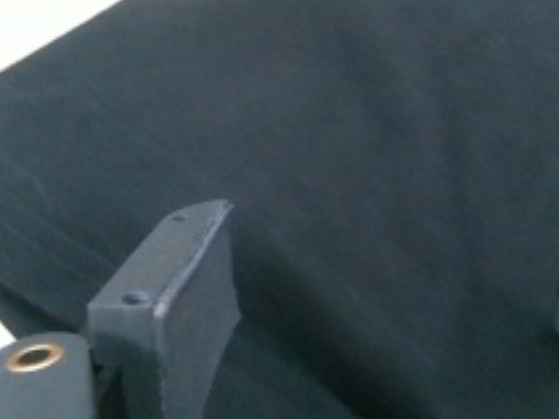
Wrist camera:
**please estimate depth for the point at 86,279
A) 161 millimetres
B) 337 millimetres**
A)

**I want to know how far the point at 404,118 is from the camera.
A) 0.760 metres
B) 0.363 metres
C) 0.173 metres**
C)

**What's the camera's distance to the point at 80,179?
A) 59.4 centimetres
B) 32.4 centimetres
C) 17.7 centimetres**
C)

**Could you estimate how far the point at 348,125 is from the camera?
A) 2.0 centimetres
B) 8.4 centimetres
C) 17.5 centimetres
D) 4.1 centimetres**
C)

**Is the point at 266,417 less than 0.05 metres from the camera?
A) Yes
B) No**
B)

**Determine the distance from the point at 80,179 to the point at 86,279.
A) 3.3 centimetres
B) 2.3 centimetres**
A)

